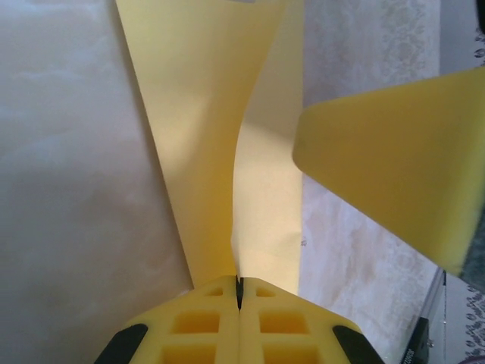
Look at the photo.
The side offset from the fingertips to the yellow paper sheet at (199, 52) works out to 0.013 m to the left.
